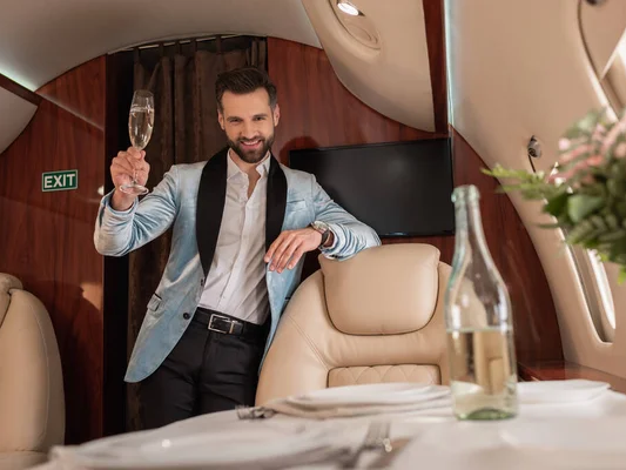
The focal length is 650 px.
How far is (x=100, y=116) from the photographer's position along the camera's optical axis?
10.1 ft

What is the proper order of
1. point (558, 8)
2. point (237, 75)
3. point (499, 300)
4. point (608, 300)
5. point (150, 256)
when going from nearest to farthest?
point (499, 300), point (558, 8), point (608, 300), point (237, 75), point (150, 256)

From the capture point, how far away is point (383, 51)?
223 cm

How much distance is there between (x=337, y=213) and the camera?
2.53m

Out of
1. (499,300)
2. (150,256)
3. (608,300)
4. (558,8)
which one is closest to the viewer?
(499,300)

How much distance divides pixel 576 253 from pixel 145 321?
1529 mm

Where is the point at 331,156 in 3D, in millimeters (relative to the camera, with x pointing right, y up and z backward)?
(83, 346, -2859)

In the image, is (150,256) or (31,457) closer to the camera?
(31,457)

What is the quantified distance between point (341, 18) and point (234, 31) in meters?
0.98

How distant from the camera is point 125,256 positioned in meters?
3.15

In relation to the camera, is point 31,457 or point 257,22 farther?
point 257,22

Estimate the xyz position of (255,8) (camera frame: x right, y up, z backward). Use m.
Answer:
(-0.25, 0.98, -2.80)

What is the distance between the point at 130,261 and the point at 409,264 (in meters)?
1.51

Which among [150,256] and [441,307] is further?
[150,256]

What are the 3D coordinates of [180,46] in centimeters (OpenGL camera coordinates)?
(-65, 93, -319)

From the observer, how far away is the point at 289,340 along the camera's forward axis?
80.5 inches

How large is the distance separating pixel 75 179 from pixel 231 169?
935 millimetres

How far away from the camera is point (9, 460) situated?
2055 millimetres

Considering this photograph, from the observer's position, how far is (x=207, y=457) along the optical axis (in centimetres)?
57

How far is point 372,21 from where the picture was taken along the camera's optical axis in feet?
6.60

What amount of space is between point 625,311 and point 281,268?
0.99 metres

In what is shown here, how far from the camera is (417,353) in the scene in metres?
2.01

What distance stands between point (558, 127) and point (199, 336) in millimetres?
1380
